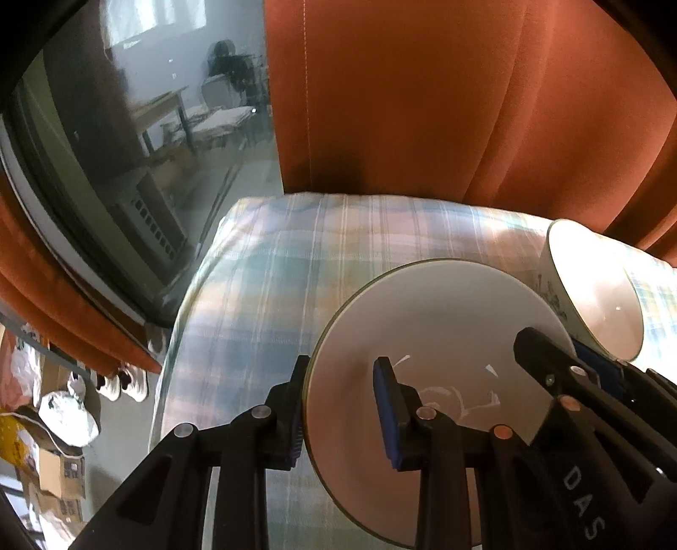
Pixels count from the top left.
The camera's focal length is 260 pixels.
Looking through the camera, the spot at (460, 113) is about 6.2 inches away.
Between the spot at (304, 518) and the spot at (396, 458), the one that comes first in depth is the spot at (396, 458).
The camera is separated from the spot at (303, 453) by 5.2 inches.
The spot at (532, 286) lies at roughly 7.6 inches from the camera.
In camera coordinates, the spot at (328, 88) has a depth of 6.8 inches.
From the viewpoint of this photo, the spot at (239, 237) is 8.5 inches away.
